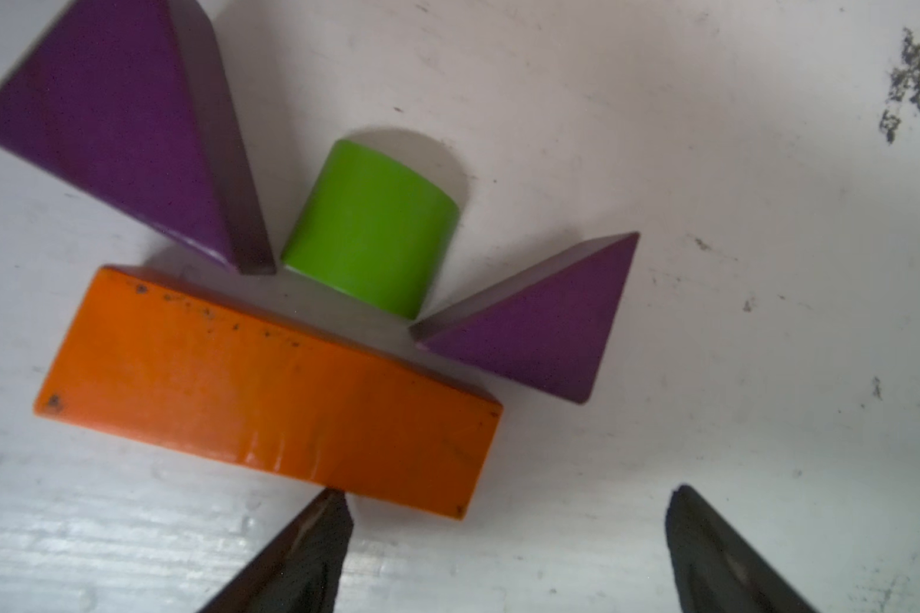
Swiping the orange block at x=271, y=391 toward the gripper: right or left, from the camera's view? right
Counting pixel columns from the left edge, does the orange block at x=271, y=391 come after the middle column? no
